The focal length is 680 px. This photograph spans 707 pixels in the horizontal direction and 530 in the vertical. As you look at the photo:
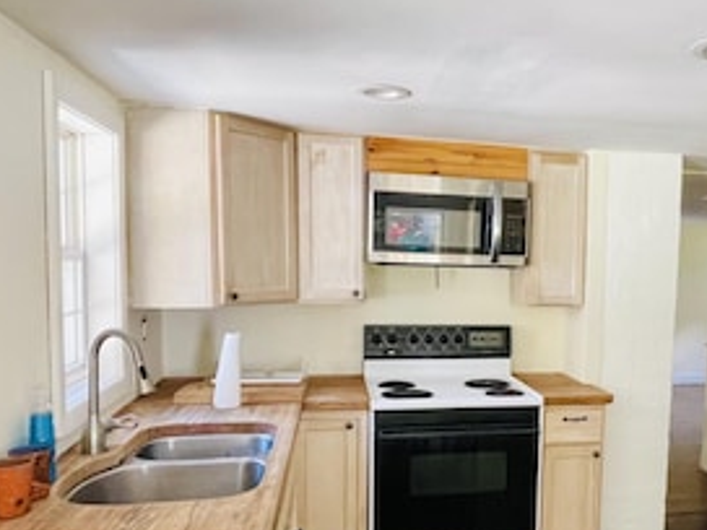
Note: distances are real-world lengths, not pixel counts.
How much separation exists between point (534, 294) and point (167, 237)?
5.60 ft

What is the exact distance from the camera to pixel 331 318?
3613mm

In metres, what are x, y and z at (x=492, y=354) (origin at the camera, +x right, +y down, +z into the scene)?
(0.77, 0.49, 3.55)

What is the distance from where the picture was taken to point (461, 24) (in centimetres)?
169

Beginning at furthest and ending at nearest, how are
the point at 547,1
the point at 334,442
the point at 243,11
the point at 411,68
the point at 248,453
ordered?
1. the point at 334,442
2. the point at 248,453
3. the point at 411,68
4. the point at 243,11
5. the point at 547,1

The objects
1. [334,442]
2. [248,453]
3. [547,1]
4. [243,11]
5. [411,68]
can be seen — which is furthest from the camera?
[334,442]

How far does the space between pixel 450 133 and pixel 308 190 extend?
2.37 ft

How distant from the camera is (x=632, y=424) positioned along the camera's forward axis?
331cm

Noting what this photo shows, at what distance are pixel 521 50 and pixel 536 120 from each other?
36.8 inches

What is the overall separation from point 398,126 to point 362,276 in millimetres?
757

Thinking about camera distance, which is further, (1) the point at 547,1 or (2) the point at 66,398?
(2) the point at 66,398

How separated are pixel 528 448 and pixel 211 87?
1942 mm

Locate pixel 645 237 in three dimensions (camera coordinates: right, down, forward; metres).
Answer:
(1.53, -0.14, 3.31)

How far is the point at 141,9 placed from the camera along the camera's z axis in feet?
5.93

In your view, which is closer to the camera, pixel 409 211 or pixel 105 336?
pixel 105 336

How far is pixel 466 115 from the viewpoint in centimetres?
271

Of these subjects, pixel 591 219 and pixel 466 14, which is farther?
pixel 591 219

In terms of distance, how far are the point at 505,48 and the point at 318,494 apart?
6.72ft

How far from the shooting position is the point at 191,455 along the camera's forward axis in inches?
101

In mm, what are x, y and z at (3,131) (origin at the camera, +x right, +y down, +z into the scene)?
(-830, -319, 1974)

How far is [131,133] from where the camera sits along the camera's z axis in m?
3.03

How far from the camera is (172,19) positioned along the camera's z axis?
1858 millimetres

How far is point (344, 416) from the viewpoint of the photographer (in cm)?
298
